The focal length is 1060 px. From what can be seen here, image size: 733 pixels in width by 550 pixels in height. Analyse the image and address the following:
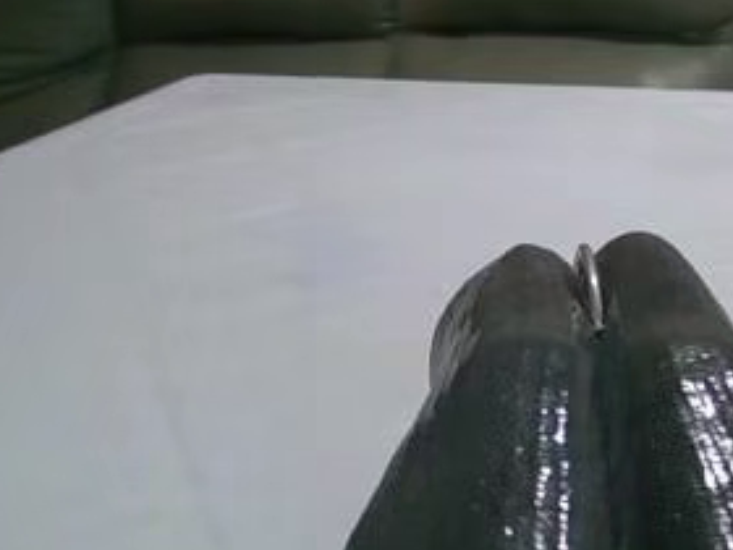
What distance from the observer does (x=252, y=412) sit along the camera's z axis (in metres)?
0.357

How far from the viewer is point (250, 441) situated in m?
0.338

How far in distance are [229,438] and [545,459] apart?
0.931ft

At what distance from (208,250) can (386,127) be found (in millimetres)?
348

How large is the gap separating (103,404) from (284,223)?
18.5 centimetres

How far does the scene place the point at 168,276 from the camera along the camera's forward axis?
47.9cm

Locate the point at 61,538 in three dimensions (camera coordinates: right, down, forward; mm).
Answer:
(-81, 70, 298)

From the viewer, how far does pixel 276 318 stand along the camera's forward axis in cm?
42.9

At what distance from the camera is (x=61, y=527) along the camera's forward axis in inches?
11.90

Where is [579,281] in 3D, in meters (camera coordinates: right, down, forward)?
(0.019, 0.001, 0.093)

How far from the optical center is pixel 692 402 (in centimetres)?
6.7

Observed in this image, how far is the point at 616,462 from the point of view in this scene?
6.8 cm

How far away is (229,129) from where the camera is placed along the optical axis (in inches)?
33.01

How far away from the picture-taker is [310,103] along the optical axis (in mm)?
881

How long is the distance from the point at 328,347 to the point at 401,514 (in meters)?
0.335

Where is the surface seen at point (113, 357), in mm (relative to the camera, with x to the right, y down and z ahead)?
(-92, 30, 403)
